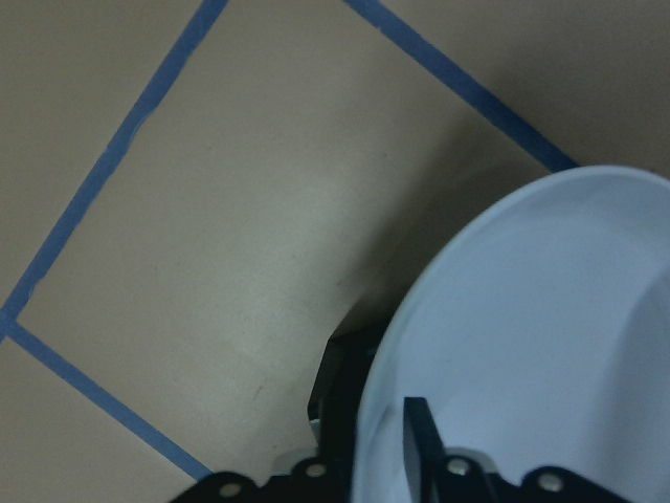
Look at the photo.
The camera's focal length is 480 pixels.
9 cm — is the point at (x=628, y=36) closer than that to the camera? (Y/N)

N

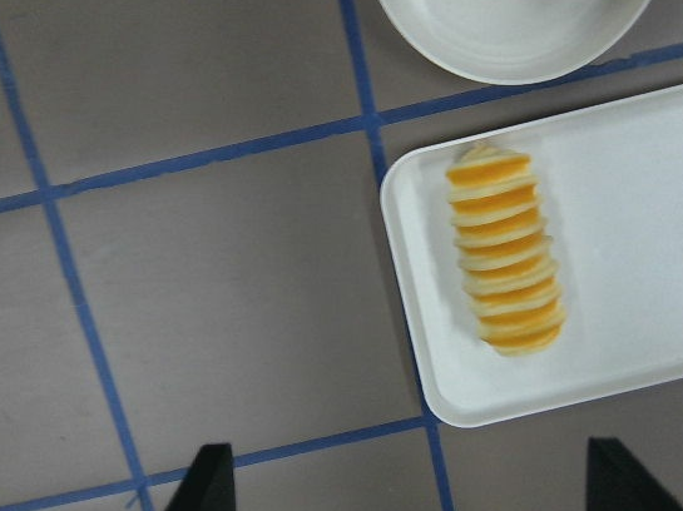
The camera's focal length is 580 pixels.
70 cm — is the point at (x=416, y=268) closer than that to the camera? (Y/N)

Y

